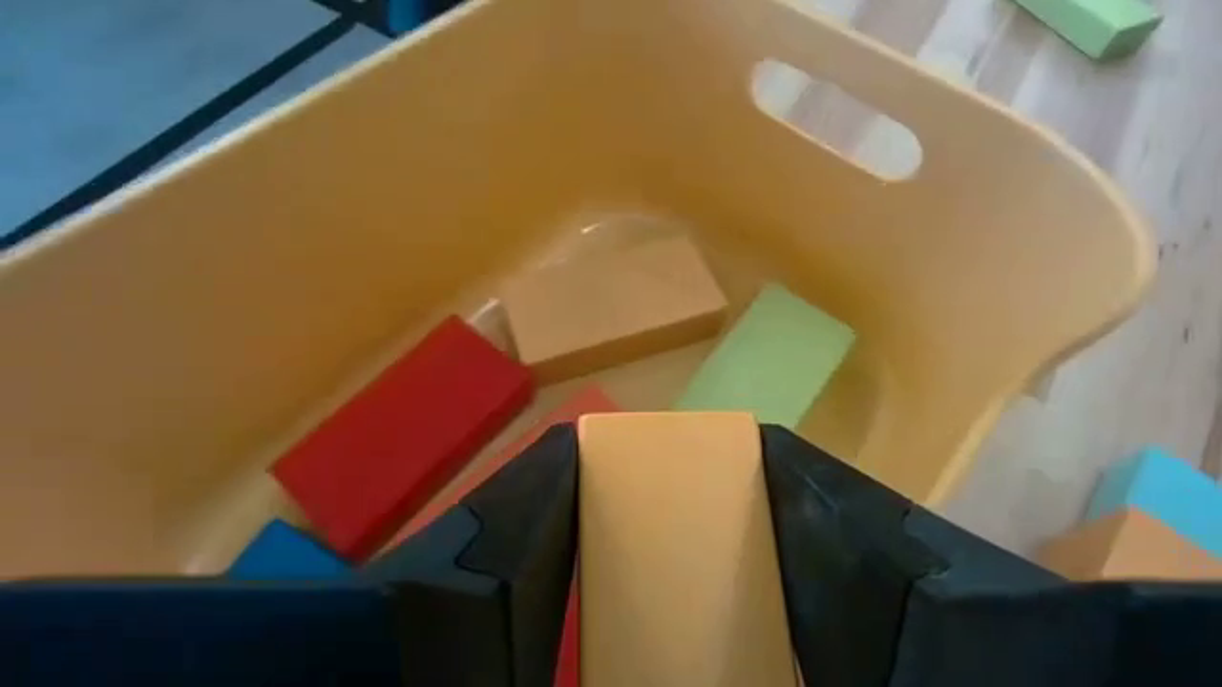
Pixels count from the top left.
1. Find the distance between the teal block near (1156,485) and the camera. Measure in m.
0.151m
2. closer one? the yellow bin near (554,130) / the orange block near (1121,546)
the orange block
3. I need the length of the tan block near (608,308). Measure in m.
0.059m
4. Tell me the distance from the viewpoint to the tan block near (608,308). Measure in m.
0.170m
